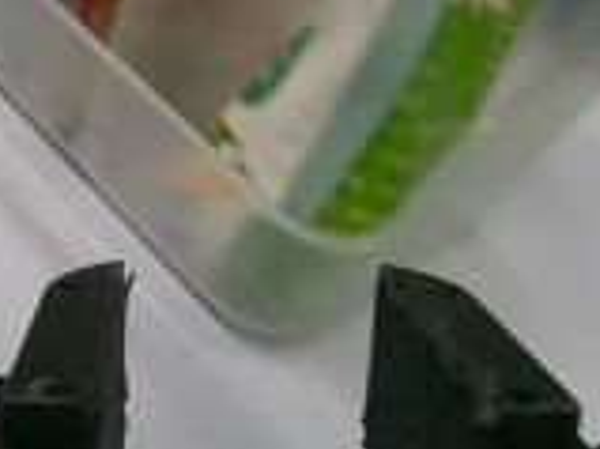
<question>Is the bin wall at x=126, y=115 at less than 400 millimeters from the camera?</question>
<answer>Yes.</answer>
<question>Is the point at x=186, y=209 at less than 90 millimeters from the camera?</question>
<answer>No.</answer>
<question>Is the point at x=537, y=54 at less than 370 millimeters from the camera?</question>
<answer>Yes.</answer>
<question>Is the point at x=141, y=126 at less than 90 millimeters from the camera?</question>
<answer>No.</answer>
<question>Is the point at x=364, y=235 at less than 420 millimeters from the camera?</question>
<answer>Yes.</answer>
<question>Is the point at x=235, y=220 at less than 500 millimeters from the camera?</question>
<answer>Yes.</answer>
